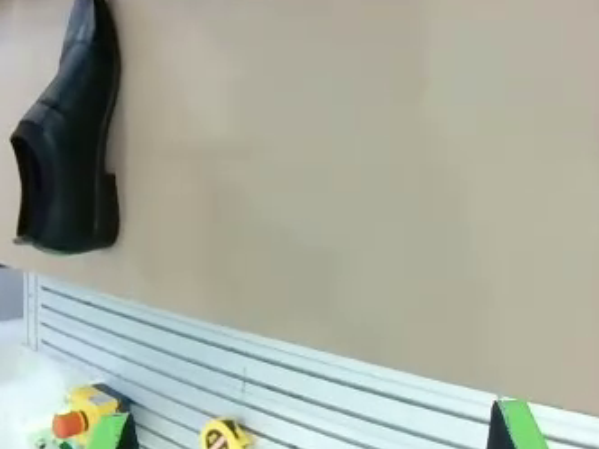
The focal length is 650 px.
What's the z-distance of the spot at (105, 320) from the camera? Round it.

36in

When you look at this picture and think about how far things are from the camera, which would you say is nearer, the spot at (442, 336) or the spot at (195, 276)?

the spot at (442, 336)

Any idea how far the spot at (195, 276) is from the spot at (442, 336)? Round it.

10in

